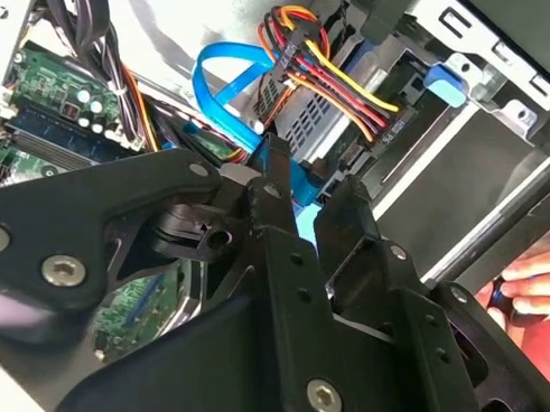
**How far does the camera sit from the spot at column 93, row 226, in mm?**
81 mm.

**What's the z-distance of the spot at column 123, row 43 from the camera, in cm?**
29.7 cm.

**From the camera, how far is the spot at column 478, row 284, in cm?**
21.5 cm.

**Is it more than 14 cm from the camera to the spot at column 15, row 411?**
No.

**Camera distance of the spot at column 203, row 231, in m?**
0.115 m.

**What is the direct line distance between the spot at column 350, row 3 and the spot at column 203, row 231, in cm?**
17.9 cm.

